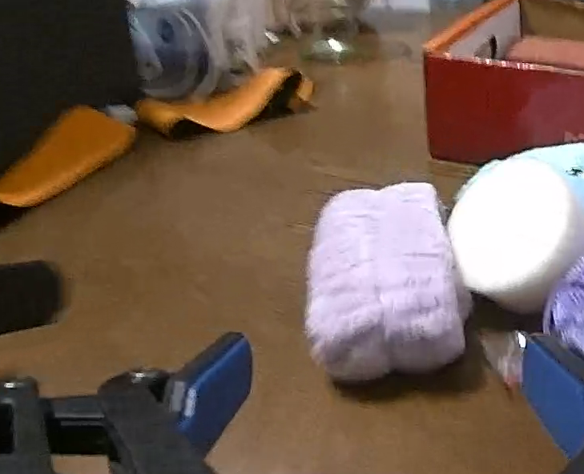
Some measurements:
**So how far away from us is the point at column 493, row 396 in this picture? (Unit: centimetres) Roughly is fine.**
~21 centimetres.

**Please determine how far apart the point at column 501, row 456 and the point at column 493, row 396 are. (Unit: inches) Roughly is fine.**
~1 inch.

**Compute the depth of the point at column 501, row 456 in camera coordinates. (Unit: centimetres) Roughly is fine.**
~18 centimetres.

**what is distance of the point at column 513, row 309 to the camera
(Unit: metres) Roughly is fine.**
~0.22 metres.

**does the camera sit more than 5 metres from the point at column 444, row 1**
No.

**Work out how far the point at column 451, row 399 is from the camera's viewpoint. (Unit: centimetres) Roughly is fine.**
~21 centimetres.

